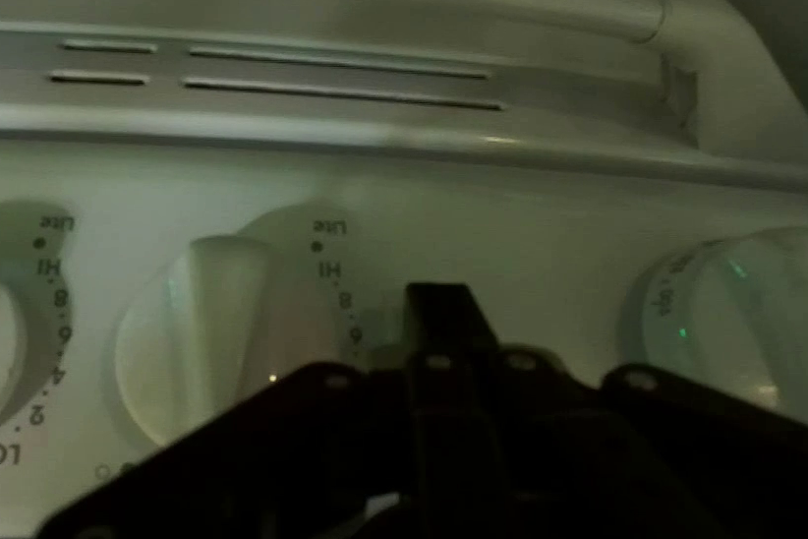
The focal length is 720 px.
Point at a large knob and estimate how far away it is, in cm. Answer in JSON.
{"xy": [765, 325], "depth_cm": 16.5}
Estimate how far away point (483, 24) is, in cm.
27.0
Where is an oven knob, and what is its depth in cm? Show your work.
Pixel: (227, 322)
Edges: (116, 374), (306, 280)
Apparent size = √((306 - 116)² + (374 - 280)²) = 212 px
Real size ≈ 4.7 cm
Depth = focal length × real size / apparent size = 720 × 4.7 / 212 = 16.0 cm
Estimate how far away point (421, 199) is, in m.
0.198
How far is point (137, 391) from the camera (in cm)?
15.8
